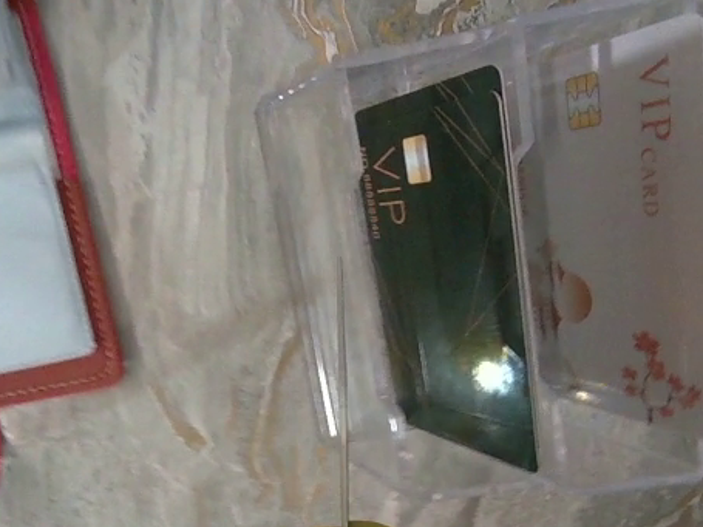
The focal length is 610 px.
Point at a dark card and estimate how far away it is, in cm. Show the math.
Pixel: (433, 184)
Edges: (426, 88), (459, 440)
Span in the image = sqrt((459 - 426)^2 + (440 - 88)^2) = 354 px
Physical span ≈ 8.7 cm
Distance = focal length * physical span / span in the image = 610 * 8.7 / 354 = 15.0 cm
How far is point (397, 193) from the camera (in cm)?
15.4
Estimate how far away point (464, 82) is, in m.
0.125
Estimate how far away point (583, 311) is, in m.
0.149
